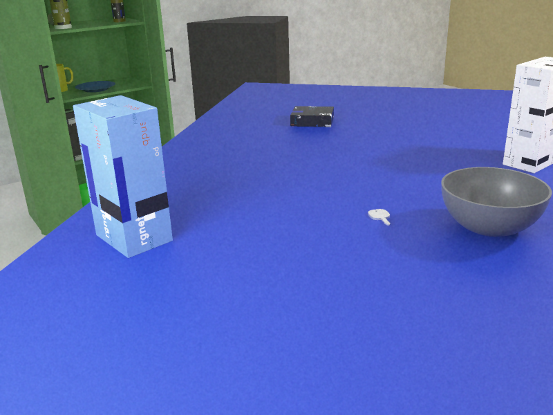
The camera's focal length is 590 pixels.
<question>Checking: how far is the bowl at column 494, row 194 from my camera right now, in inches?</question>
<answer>Approx. 32.9 inches.</answer>
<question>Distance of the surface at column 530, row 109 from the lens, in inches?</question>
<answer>Approx. 36.9 inches.</answer>
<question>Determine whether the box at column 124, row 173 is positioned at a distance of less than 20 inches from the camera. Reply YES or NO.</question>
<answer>NO.</answer>
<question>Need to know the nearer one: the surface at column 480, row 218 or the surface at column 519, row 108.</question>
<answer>The surface at column 480, row 218.</answer>
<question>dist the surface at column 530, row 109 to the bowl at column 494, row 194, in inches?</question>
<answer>Approx. 7.7 inches.</answer>
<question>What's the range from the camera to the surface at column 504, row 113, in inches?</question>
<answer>Approx. 50.5 inches.</answer>
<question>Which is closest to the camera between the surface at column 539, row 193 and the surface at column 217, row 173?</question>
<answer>The surface at column 539, row 193.</answer>
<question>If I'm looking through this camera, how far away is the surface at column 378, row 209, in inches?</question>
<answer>Approx. 33.5 inches.</answer>
